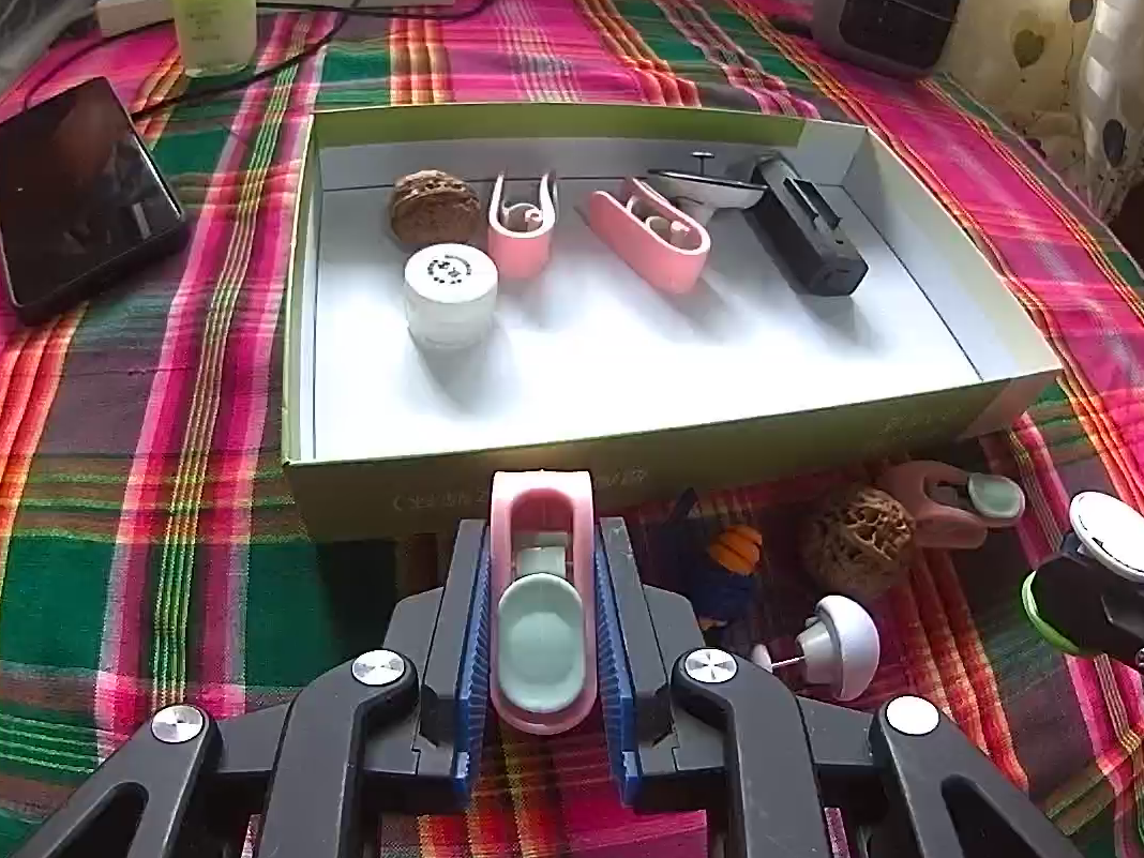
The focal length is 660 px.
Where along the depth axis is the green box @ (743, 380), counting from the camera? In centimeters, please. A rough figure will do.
approximately 20 centimeters
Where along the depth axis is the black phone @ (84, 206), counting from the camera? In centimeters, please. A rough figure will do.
approximately 21 centimeters
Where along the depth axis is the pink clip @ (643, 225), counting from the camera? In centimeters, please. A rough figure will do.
approximately 22 centimeters
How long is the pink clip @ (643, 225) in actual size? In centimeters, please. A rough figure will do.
approximately 5 centimeters
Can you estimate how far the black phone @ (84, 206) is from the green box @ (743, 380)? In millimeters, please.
approximately 251 millimeters
